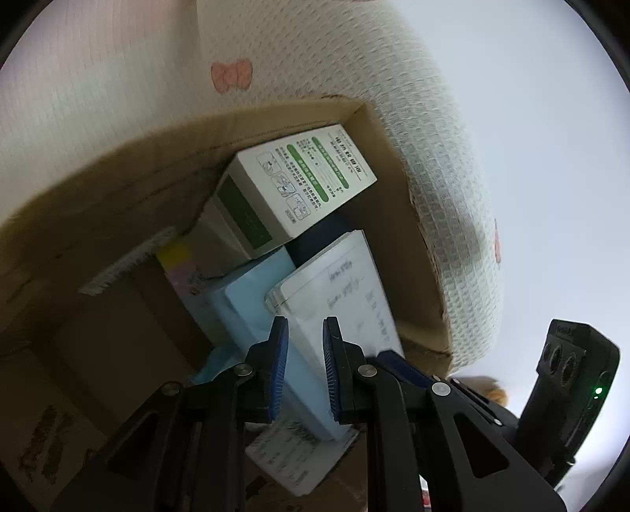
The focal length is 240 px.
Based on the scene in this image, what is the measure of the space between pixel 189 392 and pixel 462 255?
20.6 cm

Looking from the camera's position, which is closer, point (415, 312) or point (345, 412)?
point (345, 412)

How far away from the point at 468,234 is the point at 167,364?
0.309m

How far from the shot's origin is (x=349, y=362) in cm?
8.7

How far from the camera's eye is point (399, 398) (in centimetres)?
6.3

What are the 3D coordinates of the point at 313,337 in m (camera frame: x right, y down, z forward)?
(0.001, 0.045, 0.142)

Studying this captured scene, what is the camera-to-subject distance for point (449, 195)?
0.157 metres

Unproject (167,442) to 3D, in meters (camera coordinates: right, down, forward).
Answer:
(-0.039, 0.049, 0.043)

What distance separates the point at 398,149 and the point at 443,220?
0.064 metres

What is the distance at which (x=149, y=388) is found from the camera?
0.609 feet

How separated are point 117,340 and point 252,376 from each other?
205 mm

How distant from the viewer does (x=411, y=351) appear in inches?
8.58

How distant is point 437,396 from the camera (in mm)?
62

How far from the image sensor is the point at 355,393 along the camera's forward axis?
7.1 cm

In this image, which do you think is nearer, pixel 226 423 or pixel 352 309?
pixel 226 423

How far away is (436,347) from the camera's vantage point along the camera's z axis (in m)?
0.200

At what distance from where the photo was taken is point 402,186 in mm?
157

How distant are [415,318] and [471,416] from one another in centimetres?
16.8

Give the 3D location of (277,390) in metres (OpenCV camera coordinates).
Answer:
(-0.012, 0.044, 0.076)

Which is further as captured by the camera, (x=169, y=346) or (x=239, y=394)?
(x=169, y=346)

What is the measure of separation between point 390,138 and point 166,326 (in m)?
0.261
